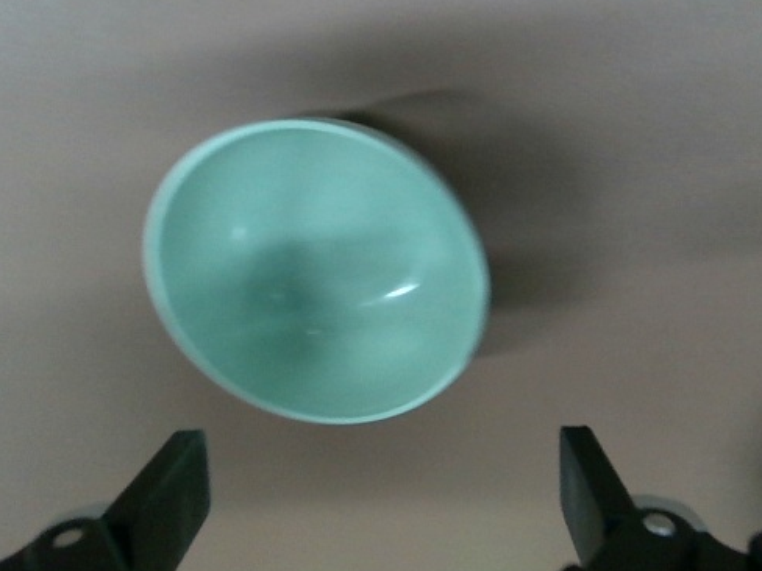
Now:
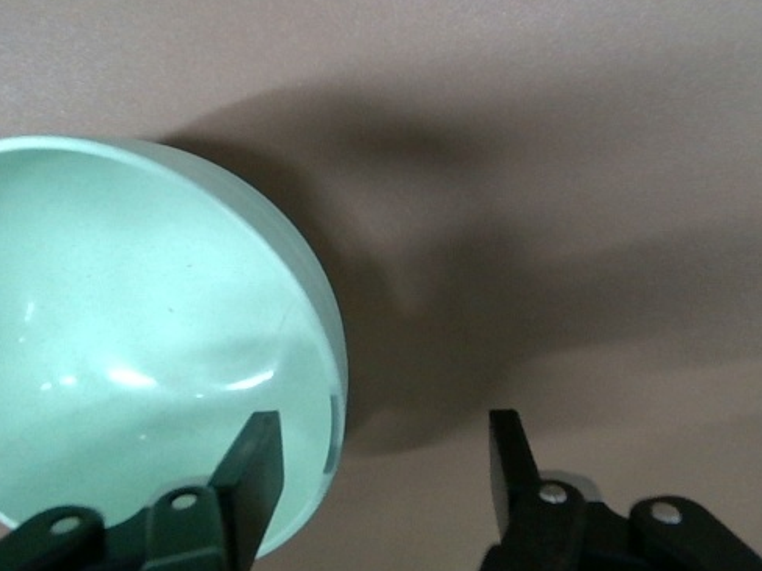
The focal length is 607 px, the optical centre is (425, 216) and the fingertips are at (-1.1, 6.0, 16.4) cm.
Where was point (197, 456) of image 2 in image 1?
[361, 347]
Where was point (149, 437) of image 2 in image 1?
[319, 333]
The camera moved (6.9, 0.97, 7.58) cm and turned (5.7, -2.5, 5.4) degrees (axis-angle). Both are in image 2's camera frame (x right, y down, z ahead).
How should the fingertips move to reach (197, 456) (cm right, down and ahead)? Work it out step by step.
In image 1: (361, 347)
Lens distortion: small
With the camera's turn undone = (361, 347) rotated by (-5.7, 2.5, -5.4) degrees = (402, 416)
Disparity in x = 402 - 197 = 205 px
Pixels from centre = 402 - 425 = -23 px
Depth = (focal length * move right - pixels from centre * move ahead) / disparity = (607 * 6.9 - (-23) * 7.58) / 205 = (4188.3 - (-174.34)) / 205 = 4362.64 / 205 = 21.3 cm
Right of the camera = (x - centre x) * depth / focal length = (197 - 425) * 21.3 / 607 = -8.0 cm
Down from the camera = (y - centre y) * depth / focal length = (456 - 216) * 21.3 / 607 = 8.4 cm
From the fingertips = (right, down, depth) - fingertips = (-8.0, 8.4, 21.3) - (-1.1, 6.0, 16.4) = (-6.9, 2.4, 4.9) cm
Between the fingers? no
